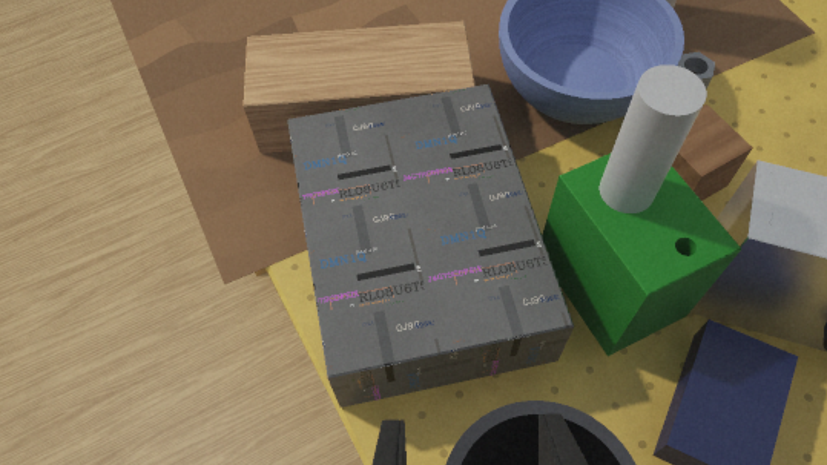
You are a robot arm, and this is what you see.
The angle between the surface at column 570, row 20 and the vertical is 32°.
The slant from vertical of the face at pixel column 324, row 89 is 90°.
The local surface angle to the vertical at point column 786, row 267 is 0°.
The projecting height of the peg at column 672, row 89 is 0.06 m.
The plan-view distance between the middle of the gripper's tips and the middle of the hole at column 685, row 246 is 0.12 m.
